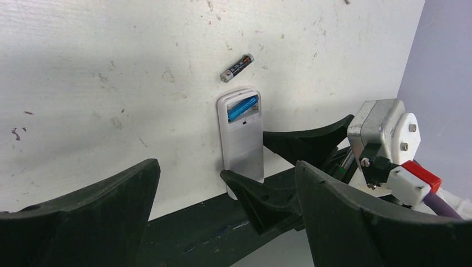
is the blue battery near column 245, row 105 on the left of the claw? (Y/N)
N.
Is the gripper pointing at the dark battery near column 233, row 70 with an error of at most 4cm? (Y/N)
Y.
